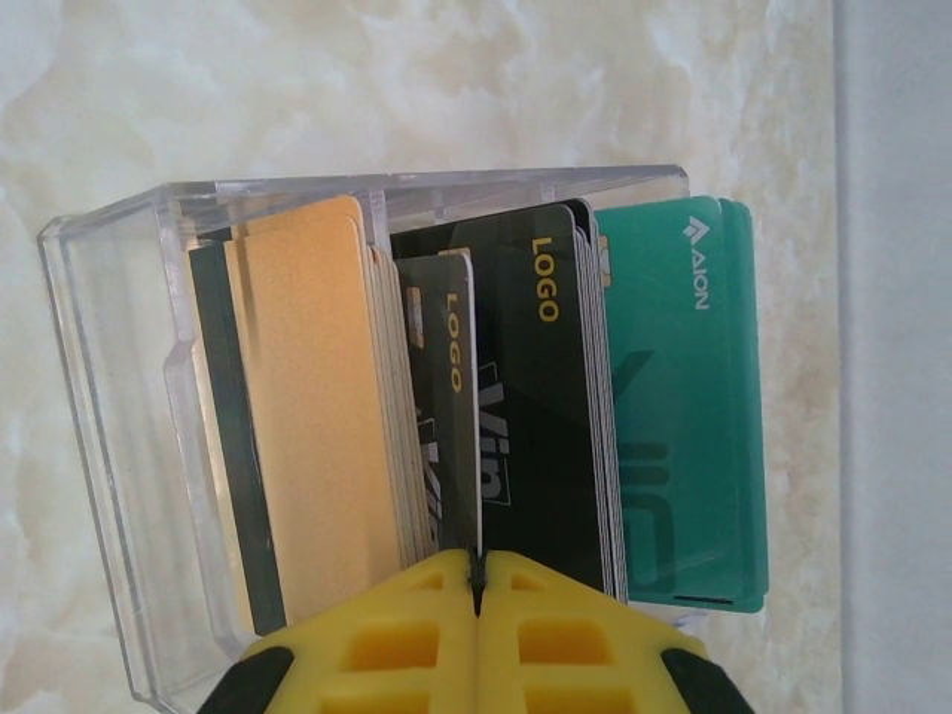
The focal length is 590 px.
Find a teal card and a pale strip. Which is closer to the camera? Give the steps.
Teal card: pixel (684, 403), depth ≈ 12.2 cm
Pale strip: pixel (893, 359), depth ≈ 30.0 cm
Depths: 12.2 < 30.0
Closer to the camera: teal card
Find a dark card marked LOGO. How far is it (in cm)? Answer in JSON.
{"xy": [454, 418], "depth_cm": 9.6}
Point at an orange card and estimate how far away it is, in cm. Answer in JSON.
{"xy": [305, 418], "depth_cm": 10.5}
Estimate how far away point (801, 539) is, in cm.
27.7
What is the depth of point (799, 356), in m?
0.268
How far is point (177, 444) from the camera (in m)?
0.129
